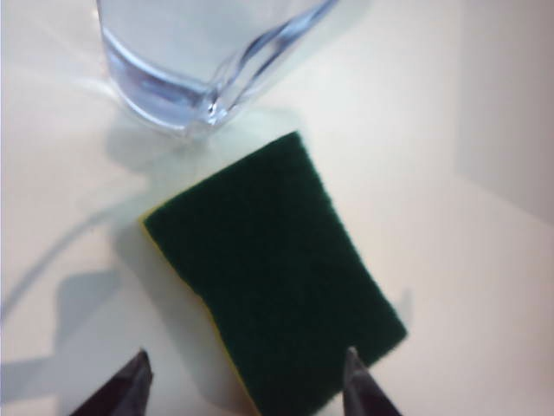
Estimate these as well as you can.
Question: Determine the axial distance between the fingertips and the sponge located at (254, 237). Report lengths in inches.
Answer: 2 in

